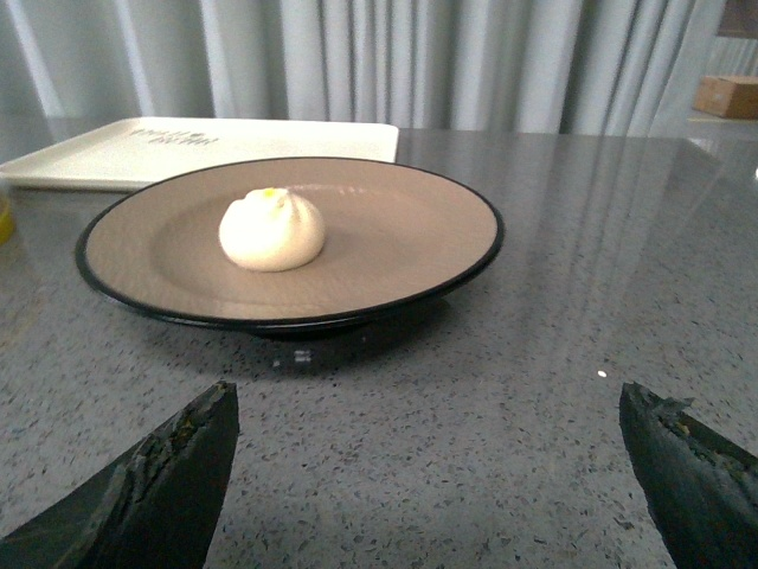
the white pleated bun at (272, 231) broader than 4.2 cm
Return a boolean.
True

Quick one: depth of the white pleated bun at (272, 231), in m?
It's roughly 0.244 m from the lens.

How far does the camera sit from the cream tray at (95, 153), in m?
About 0.548 m from the camera.

